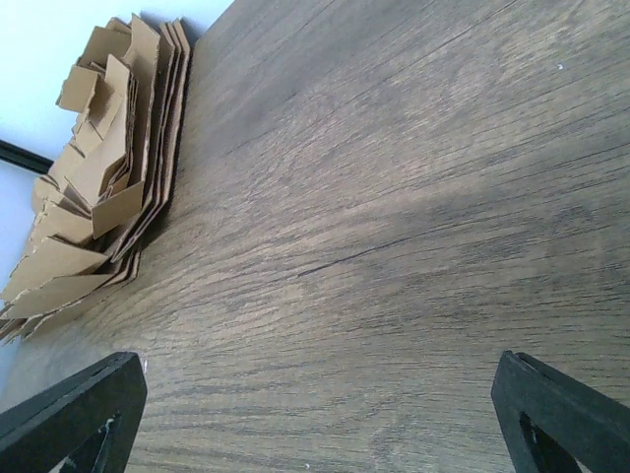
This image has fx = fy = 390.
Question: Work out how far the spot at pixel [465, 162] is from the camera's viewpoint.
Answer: Roughly 7.2 inches from the viewpoint.

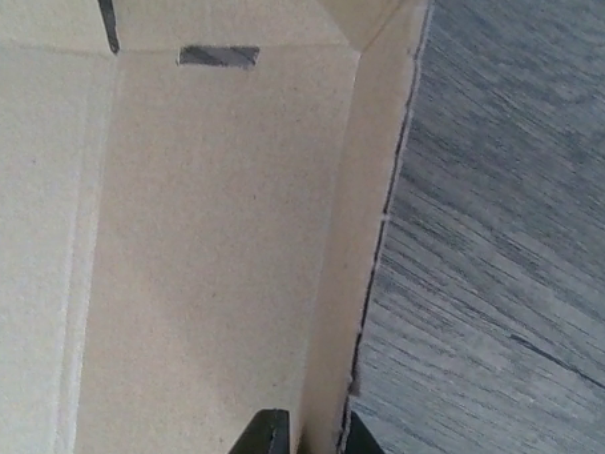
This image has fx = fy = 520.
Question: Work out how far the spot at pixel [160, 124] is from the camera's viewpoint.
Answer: Roughly 7.3 inches from the viewpoint.

